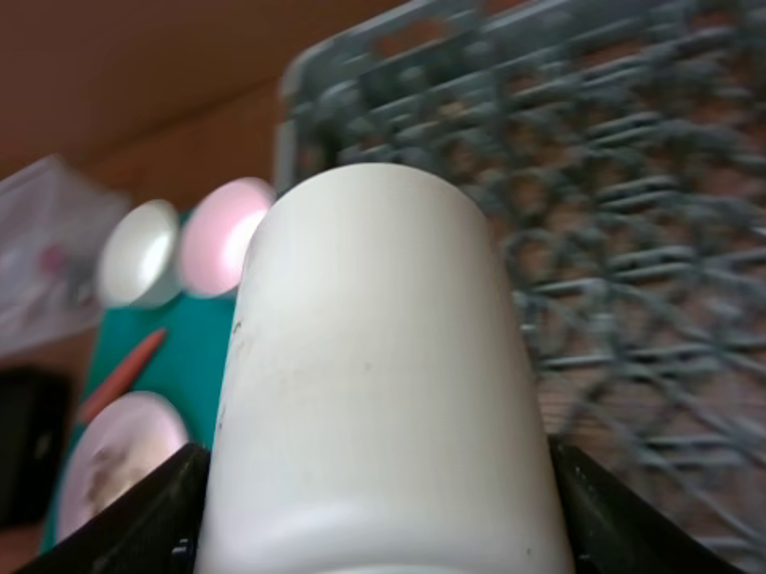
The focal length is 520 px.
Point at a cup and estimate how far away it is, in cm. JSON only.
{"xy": [382, 351], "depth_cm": 8.2}
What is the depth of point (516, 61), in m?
0.426
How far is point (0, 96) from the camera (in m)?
0.674
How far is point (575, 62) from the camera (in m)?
0.409
